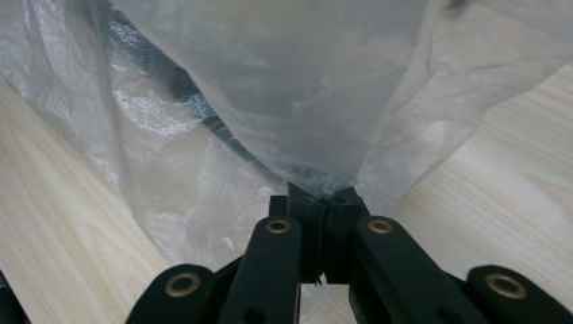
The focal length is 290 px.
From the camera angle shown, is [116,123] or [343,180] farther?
[116,123]

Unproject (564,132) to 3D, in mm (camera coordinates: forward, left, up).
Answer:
(160, -152, 16)

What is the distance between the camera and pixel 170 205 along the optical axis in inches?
7.81

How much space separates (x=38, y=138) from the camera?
24.3cm

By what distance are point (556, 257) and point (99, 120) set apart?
299 millimetres

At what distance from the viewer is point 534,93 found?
170 mm

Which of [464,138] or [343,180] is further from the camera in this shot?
[464,138]

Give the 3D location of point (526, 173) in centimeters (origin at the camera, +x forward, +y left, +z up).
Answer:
(15.8, -13.0, -0.6)

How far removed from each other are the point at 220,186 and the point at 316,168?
0.317 ft

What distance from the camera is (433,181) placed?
16.7 centimetres

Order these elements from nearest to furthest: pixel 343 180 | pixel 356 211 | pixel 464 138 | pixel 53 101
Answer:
1. pixel 356 211
2. pixel 343 180
3. pixel 464 138
4. pixel 53 101

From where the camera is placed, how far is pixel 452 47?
17.7cm

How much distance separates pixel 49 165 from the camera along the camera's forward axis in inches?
9.14

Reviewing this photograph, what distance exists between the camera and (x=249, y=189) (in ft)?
0.607

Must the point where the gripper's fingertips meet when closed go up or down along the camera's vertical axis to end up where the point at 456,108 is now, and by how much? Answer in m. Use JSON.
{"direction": "up", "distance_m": 0.038}

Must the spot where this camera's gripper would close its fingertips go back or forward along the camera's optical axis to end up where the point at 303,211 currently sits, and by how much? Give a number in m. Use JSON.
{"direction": "back", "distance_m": 0.031}

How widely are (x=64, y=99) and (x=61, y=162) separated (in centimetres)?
5.3

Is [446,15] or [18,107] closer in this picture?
[446,15]

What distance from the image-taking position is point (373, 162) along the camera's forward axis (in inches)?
6.77

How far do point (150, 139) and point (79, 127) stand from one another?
0.073 metres

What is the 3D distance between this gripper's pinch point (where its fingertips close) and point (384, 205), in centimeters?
7.4

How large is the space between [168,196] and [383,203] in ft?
0.458

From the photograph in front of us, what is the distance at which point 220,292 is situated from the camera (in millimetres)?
61

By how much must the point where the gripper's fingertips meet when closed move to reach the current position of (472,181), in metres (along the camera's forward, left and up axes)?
(0.050, -0.095, -0.005)

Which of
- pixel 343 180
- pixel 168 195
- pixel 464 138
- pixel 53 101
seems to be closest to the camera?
pixel 343 180

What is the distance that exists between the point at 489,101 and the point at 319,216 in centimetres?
15.3

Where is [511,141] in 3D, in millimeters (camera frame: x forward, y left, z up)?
(165, -127, 12)
